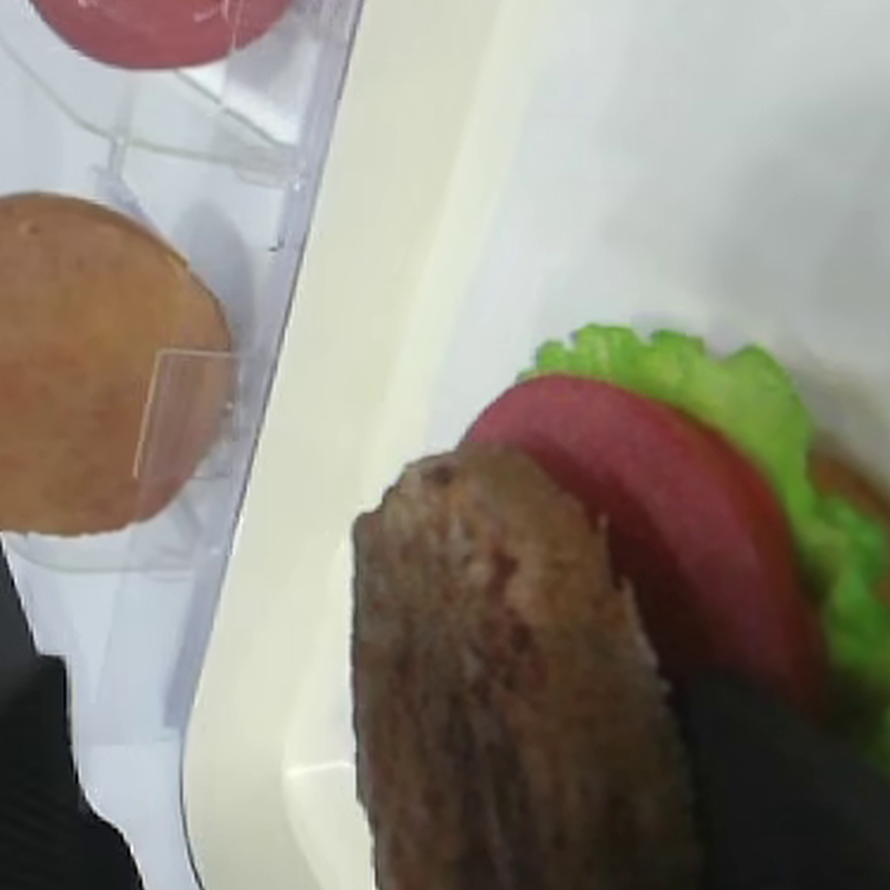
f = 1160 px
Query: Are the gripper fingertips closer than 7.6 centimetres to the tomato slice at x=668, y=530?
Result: yes
